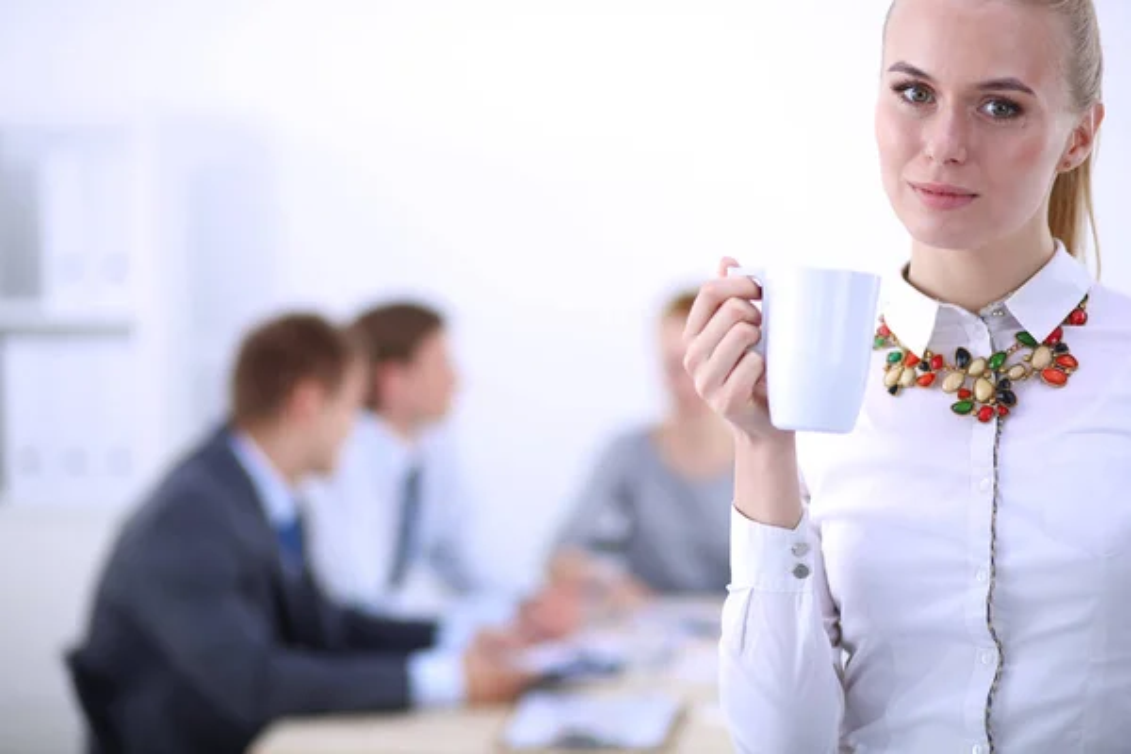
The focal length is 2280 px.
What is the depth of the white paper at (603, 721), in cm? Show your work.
Edges: (508, 720), (676, 721)
Real size ≈ 21.3 cm
Size in pixels = √((676 − 508)² + (721 − 720)²) = 168 px
Distance from the camera = focal length × real size ÷ size in pixels = 2280 × 21.3 ÷ 168 = 289.1 cm
